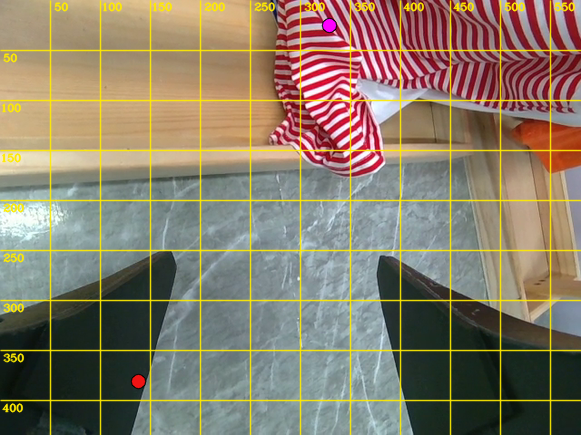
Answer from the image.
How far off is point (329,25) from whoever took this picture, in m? ~0.287 m
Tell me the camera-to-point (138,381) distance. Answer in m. ~0.117 m
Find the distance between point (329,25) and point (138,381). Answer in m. ~0.285 m
